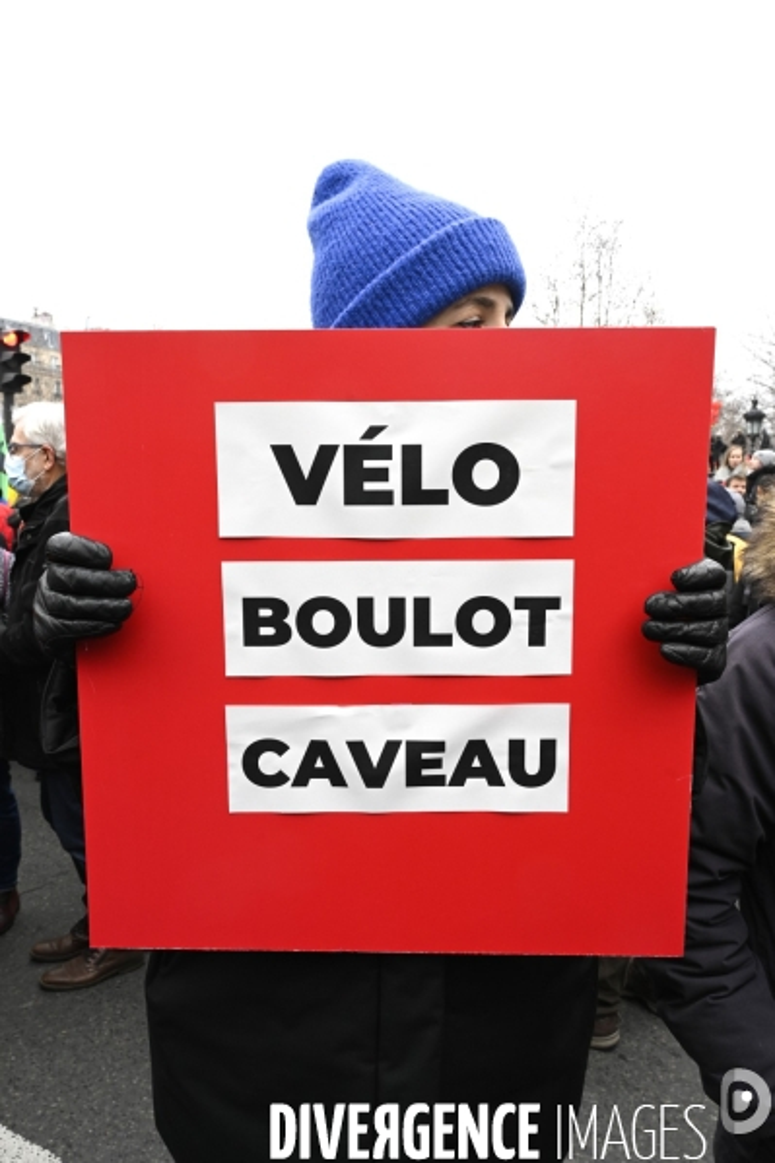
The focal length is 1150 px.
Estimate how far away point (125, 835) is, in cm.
102.7
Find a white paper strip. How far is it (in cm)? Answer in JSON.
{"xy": [395, 470], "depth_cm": 97.4}
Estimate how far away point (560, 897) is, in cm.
101.9
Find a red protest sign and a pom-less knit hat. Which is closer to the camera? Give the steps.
Red protest sign: at (391, 639), depth ~ 99.7 cm
Pom-less knit hat: at (399, 251), depth ~ 109.7 cm
Depths: 99.7 < 109.7
Closer to the camera: red protest sign
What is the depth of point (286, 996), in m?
1.05
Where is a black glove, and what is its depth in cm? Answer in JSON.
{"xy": [692, 620], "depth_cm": 96.8}
